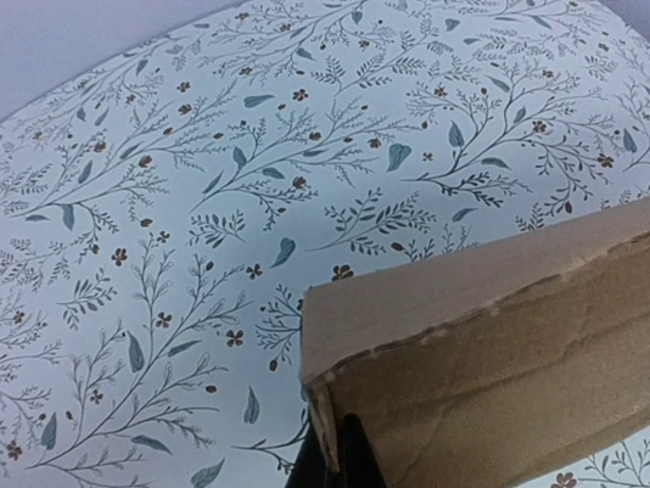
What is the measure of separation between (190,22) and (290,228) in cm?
37.4

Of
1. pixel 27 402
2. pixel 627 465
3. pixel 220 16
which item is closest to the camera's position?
pixel 627 465

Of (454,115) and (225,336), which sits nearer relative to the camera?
(225,336)

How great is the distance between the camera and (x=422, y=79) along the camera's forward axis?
0.399 meters

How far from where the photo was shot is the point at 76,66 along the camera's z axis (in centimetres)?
47.3

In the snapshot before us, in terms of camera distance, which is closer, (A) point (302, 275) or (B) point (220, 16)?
(A) point (302, 275)

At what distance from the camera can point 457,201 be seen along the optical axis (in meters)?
0.330

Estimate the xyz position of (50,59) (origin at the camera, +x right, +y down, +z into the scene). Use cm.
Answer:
(-37.8, -24.6, 44.3)

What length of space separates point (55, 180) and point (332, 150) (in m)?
0.310

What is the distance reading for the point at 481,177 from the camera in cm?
33.9

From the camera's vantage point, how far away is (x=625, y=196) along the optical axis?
0.316 m

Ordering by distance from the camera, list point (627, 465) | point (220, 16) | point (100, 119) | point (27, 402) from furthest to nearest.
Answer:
point (220, 16), point (100, 119), point (27, 402), point (627, 465)

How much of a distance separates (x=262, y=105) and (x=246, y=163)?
76 millimetres

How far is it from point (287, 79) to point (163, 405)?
0.336 meters

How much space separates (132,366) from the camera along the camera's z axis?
29.4 centimetres

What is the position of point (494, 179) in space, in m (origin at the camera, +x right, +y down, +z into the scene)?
(0.147, -0.055, 0.337)

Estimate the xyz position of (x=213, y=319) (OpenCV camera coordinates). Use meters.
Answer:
(-0.085, 0.058, 0.307)

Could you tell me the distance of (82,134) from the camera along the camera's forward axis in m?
0.422

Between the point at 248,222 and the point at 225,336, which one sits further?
the point at 248,222

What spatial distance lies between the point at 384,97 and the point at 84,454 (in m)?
0.419

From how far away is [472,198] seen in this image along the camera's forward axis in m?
0.330

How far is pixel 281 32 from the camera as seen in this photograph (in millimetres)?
461

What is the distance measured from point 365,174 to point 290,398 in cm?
19.3
